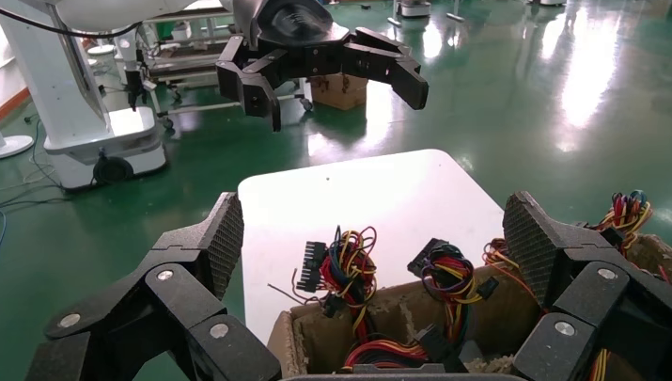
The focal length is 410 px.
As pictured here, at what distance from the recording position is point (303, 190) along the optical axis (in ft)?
3.29

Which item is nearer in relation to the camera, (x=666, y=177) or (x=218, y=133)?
(x=666, y=177)

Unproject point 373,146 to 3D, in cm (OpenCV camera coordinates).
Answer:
(24.0, -28.2, 261.0)

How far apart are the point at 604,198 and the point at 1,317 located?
8.923 ft

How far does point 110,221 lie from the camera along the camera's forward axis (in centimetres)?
205.1

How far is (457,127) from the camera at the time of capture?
2.77 m

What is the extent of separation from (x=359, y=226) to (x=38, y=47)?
5.508ft

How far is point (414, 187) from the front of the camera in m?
0.99

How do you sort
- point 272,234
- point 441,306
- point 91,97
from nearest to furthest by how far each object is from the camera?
point 441,306, point 272,234, point 91,97

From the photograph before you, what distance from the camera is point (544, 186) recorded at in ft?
7.10

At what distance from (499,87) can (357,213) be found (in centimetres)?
278.3

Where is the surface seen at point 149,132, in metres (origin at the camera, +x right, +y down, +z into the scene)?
(-0.980, -0.308, 2.166)

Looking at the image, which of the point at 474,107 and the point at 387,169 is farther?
the point at 474,107

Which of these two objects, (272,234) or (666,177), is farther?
(666,177)

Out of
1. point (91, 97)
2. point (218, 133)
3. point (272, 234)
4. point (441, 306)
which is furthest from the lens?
point (218, 133)

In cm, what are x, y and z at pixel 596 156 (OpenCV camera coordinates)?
(153.5, -20.0, 236.7)

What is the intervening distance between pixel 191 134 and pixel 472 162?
6.128 feet

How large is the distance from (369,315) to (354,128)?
2.52 meters

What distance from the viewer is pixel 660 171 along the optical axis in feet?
7.23

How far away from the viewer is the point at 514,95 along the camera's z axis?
311.4cm

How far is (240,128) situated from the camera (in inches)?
113.75

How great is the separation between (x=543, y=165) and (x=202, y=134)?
2.19 metres

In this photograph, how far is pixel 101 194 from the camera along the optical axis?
225.5 centimetres
